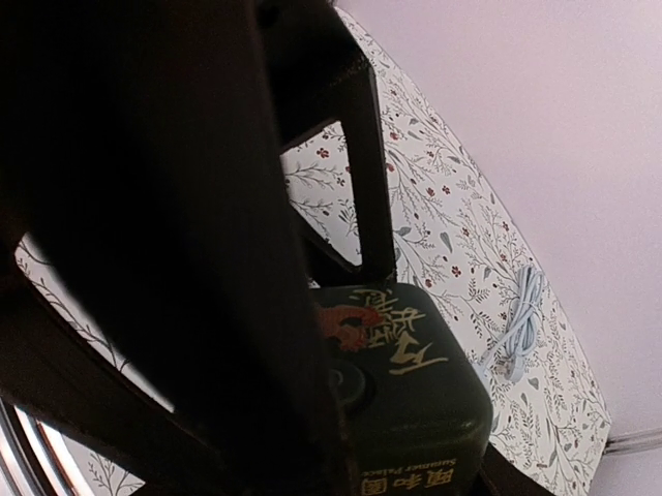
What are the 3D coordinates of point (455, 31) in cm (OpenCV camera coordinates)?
(22.8, -39.7, 54.4)

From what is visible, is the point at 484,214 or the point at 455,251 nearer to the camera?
the point at 455,251

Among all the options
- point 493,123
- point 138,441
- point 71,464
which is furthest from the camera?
point 493,123

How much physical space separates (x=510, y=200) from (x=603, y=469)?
1.991ft

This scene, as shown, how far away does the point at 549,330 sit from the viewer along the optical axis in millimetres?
514

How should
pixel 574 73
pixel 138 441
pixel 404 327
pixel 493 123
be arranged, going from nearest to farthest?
1. pixel 138 441
2. pixel 404 327
3. pixel 574 73
4. pixel 493 123

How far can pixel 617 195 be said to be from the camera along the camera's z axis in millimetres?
435

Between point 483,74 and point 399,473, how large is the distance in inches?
25.78

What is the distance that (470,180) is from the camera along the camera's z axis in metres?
0.58

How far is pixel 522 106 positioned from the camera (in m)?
0.51

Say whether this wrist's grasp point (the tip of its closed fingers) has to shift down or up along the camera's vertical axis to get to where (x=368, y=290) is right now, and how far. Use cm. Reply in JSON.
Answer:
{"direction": "up", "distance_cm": 4.1}

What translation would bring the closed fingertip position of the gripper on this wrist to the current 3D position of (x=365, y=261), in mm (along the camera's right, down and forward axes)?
(9, -48, 16)

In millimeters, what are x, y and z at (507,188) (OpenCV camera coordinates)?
(321, -105, 589)

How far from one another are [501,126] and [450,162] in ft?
0.40

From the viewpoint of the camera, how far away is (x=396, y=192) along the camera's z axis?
47.0 cm

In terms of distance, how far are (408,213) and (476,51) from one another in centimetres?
35.3

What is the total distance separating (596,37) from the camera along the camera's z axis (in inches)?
14.57

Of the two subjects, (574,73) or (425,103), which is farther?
(425,103)

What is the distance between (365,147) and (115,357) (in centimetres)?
25.5

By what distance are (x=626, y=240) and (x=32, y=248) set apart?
774 mm

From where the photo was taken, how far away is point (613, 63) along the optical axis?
0.37 meters

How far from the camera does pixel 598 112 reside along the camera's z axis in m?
0.42

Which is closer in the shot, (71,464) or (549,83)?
(71,464)

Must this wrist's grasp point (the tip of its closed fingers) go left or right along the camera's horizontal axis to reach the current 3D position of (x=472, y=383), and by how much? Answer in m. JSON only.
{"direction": "right", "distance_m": 0.023}

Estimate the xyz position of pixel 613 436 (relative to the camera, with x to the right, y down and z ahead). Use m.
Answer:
(0.601, 0.408, 0.509)

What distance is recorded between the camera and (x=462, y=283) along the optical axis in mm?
455

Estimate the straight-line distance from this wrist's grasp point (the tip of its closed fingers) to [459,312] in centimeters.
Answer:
37.3
